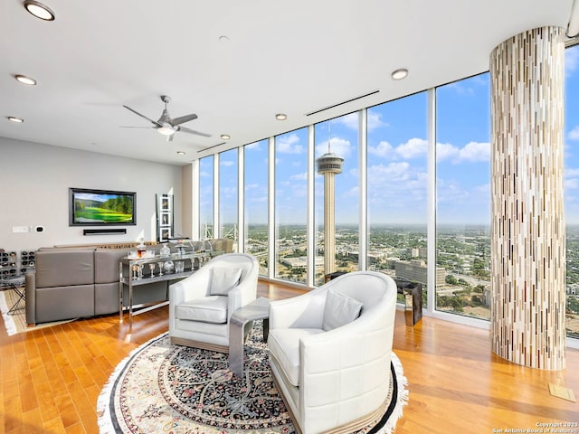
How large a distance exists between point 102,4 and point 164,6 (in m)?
0.46

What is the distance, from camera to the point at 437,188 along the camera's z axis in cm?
359

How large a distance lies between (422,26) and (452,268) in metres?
2.73

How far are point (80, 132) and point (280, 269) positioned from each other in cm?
463

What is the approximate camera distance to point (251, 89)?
352cm

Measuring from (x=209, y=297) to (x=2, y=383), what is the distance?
1697mm

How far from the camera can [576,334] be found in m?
2.69

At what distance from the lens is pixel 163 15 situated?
87.3 inches

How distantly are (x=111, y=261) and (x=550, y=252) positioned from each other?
4.84m

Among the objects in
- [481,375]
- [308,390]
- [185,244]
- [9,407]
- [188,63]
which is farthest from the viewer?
[185,244]

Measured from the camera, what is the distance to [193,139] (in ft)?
18.6

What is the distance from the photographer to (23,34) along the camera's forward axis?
7.92 feet

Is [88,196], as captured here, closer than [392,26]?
No

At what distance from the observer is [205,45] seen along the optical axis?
2.61m

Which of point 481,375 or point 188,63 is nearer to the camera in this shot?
point 481,375

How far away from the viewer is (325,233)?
4820 millimetres

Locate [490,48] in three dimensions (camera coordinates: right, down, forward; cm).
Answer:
(198, -166, 266)

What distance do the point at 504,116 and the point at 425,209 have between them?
4.56 ft

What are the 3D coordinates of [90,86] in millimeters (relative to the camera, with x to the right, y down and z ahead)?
(-2448, -1611, 3342)

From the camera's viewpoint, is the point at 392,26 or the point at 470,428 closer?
the point at 470,428

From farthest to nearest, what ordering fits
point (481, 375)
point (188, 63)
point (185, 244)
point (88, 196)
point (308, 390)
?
point (88, 196) → point (185, 244) → point (188, 63) → point (481, 375) → point (308, 390)

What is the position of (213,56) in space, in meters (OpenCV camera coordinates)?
(-0.79, -1.65, 2.79)

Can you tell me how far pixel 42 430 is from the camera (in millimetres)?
1693
